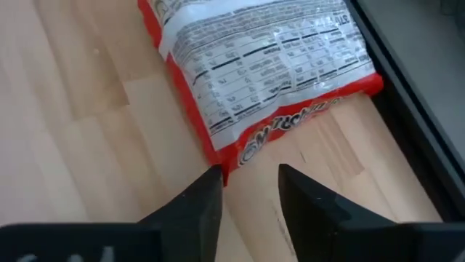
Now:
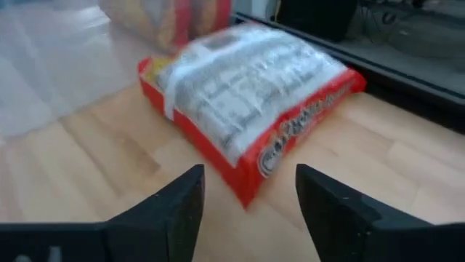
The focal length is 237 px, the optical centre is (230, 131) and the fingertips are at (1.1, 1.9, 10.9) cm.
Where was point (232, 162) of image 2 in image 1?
[215, 145]
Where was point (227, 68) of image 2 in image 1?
[246, 30]
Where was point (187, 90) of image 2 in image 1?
[190, 44]
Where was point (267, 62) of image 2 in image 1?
[294, 37]
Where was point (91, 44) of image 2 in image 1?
out of view
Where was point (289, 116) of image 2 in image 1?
[287, 113]
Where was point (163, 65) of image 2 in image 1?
out of view
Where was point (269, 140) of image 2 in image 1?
[256, 133]
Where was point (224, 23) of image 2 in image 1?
out of view
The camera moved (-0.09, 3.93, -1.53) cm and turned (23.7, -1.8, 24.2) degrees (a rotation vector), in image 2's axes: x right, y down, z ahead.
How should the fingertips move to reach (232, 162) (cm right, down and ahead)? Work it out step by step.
Match in image 1: (215, 145)
Lens distortion: small
Corrected for the turn = (215, 145) rotated by (-23.7, 1.8, -24.2) degrees = (251, 253)
Parallax in y = 253 - 162 = 91 px
Pixels from centre = 253 - 131 = 122 px
Depth = (focal length · move down - pixels from centre · move ahead) / parallax = (237 · 3.93 - 122 · (-1.53)) / 91 = (931.41 - (-186.66)) / 91 = 1118.07 / 91 = 12.3 cm
Right of the camera = (x - centre x) · depth / focal length = (232 - 230) · 12.3 / 237 = 0.1 cm
Down from the camera = (y - centre y) · depth / focal length = (162 - 131) · 12.3 / 237 = 1.6 cm
From the fingertips = (right, down, depth) - fingertips = (0.1, 1.6, 12.3) - (1.1, 1.9, 10.9) = (-1.0, -0.3, 1.4) cm
Would closing now pinch that exact spot? maybe
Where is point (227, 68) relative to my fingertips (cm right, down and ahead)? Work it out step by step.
Match in image 1: (246, 30)
Lens distortion: small
Corrected for the turn = (246, 30) rotated by (-23.7, 1.8, -24.2) degrees = (232, 132)
Parallax in y = 132 - 68 = 64 px
Pixels from centre = 132 - 131 = 1 px
Depth = (focal length · move down - pixels from centre · move ahead) / parallax = (237 · 3.93 - 1 · (-1.53)) / 64 = (931.41 - (-1.53)) / 64 = 932.94 / 64 = 14.6 cm
Right of the camera = (x - centre x) · depth / focal length = (227 - 230) · 14.6 / 237 = -0.2 cm
Down from the camera = (y - centre y) · depth / focal length = (68 - 131) · 14.6 / 237 = -3.9 cm
From the fingertips = (right, down, depth) - fingertips = (-0.2, -3.9, 14.6) - (1.1, 1.9, 10.9) = (-1.3, -5.8, 3.7) cm
Would closing now pinch that exact spot? no
